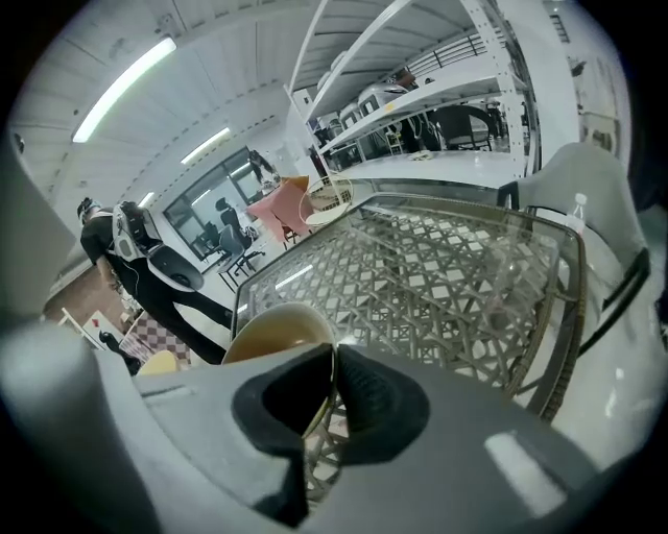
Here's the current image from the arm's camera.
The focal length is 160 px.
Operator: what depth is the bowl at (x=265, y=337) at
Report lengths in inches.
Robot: roughly 5.7 inches
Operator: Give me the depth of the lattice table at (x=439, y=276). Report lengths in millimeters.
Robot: roughly 216 millimeters
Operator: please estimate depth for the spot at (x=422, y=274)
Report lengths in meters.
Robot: roughly 0.235 meters
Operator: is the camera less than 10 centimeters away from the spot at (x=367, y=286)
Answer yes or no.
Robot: no
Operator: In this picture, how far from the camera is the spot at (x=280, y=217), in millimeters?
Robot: roughly 1581 millimeters
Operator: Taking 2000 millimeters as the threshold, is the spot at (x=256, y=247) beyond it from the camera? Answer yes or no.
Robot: yes
